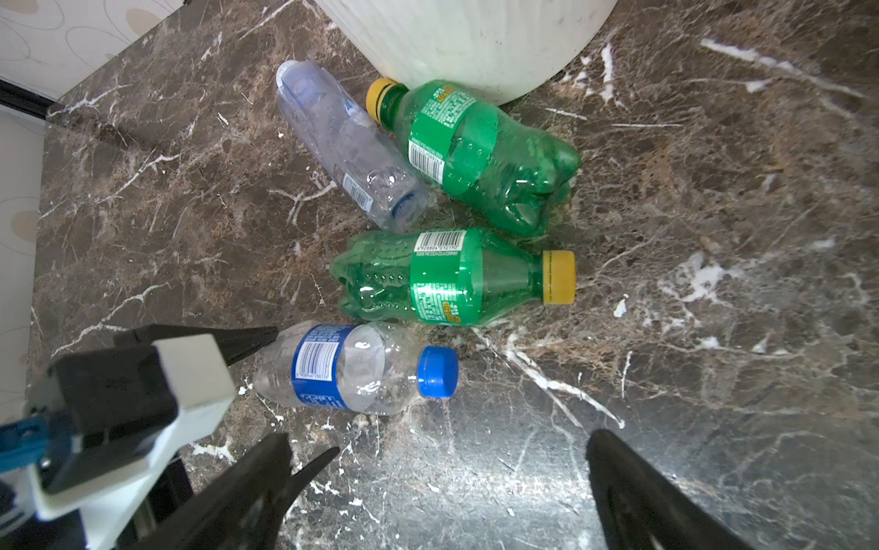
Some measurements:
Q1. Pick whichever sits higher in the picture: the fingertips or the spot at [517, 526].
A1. the fingertips

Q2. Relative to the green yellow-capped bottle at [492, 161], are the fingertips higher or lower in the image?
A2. lower

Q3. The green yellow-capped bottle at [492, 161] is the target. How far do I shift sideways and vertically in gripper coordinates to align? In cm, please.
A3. right by 3.4, up by 6.1

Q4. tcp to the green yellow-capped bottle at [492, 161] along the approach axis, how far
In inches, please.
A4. 5.0

